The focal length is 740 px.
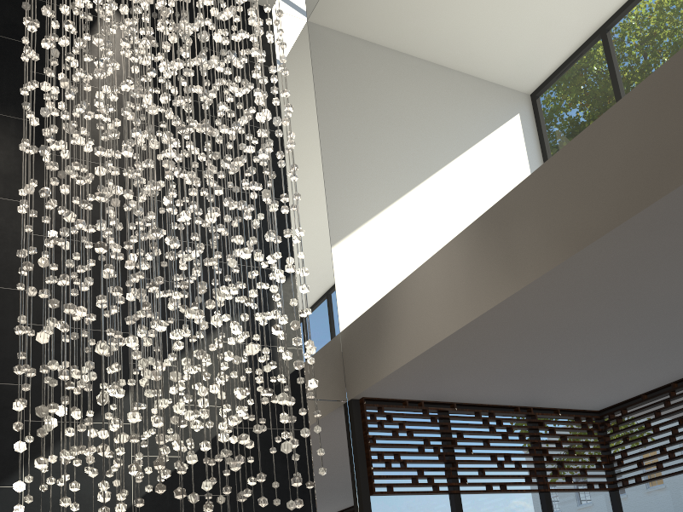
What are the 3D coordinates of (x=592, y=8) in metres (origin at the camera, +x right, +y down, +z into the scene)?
(2.04, -1.96, 6.46)

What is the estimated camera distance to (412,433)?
4.83 m

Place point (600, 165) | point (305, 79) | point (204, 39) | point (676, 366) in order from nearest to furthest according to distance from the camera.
1. point (600, 165)
2. point (204, 39)
3. point (676, 366)
4. point (305, 79)

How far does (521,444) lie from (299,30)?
3.63 m

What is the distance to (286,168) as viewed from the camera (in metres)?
5.52

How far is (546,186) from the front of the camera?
345cm

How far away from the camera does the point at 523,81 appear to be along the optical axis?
7.15 metres

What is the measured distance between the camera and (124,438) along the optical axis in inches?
126

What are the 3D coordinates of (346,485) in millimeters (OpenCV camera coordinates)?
(29, 1457, 4549)

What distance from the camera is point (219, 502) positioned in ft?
9.71

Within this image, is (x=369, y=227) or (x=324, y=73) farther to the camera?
(x=324, y=73)

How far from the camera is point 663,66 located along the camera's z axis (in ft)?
9.79

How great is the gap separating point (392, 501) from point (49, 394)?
7.21 feet

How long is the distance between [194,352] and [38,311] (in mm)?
1185

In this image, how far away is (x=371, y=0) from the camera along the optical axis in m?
6.19

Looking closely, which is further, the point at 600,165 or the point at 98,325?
the point at 98,325

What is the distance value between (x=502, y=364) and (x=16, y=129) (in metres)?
3.23

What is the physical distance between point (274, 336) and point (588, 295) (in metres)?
2.07

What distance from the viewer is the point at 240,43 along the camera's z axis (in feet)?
19.2

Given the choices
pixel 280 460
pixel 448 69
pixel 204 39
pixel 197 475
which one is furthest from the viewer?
pixel 448 69

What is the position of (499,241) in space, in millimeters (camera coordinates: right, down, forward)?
(777, -66, 3692)

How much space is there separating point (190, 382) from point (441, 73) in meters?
3.78

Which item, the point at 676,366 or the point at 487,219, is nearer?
the point at 487,219
